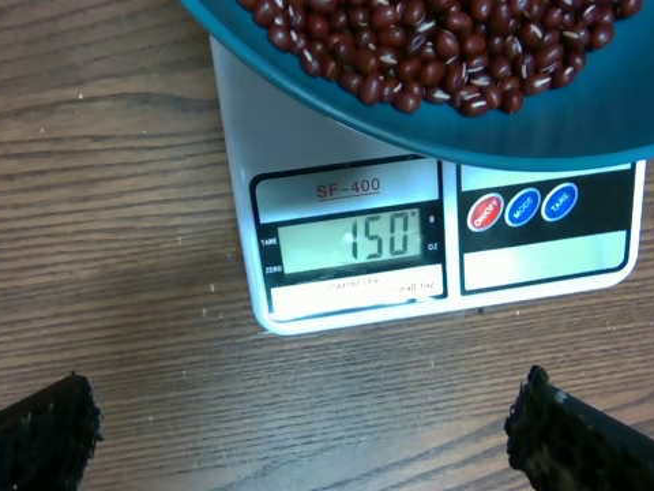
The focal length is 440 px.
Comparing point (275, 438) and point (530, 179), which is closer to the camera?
point (530, 179)

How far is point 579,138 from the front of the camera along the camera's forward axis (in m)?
0.094

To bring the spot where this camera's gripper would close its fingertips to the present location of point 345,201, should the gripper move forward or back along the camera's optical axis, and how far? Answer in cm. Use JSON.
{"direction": "forward", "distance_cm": 6.4}

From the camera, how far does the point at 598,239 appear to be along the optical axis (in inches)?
6.81

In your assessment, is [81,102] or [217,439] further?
[217,439]

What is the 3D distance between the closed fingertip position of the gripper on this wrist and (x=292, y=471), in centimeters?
11.8

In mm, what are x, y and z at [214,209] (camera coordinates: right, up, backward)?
(-44, 14, -173)

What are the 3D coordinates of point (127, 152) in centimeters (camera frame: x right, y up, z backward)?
(-7.7, 3.6, -16.7)

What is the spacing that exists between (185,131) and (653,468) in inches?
6.43

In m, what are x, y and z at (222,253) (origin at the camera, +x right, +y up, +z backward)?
(-0.042, -0.003, -0.176)

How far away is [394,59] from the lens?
0.125 m

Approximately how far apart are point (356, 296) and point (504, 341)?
0.074 metres

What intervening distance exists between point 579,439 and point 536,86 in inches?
3.77

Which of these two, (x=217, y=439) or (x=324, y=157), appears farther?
(x=217, y=439)

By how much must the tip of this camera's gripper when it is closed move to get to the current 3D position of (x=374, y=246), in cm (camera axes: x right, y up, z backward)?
(2.1, 3.4, -6.9)

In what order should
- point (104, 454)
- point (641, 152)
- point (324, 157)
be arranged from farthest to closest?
point (104, 454) > point (324, 157) > point (641, 152)

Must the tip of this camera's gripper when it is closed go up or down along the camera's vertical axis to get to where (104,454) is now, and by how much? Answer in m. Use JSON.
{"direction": "down", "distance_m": 0.055}

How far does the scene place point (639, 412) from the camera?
8.08 inches

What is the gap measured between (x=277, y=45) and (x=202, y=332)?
0.114m

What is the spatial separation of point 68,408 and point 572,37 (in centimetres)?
15.7

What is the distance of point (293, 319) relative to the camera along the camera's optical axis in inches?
6.59

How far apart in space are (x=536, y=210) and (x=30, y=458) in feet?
0.548

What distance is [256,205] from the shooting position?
156 mm

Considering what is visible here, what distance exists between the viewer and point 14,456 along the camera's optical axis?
0.228 ft

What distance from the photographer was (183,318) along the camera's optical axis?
17.8cm

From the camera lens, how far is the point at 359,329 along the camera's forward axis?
0.186 metres

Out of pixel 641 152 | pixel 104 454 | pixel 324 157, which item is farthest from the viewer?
pixel 104 454
